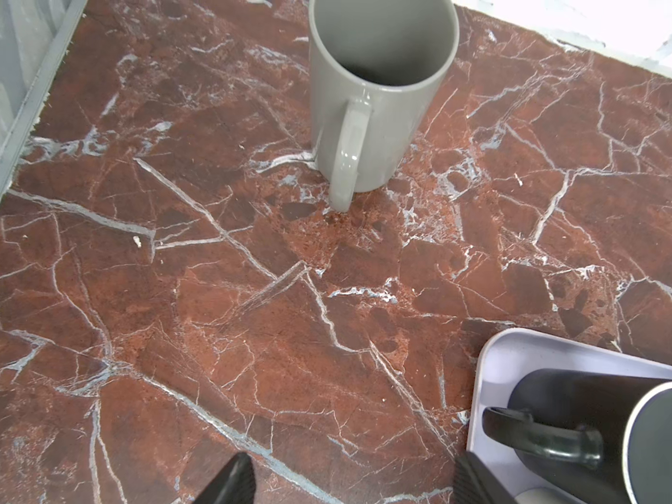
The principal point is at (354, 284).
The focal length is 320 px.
What move, in inches along the camera axes (x right, y down, z forward), would bring the gripper's fingertips exactly to the matte grey mug?

(0.8, -7.9, 4.7)

Please provide the x, y, z coordinates, in inches, of the handle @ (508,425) in a frame centered at the closed fingertips of the gripper and aligned with the camera (x right, y down, z forward).

(3.6, 1.0, 3.8)

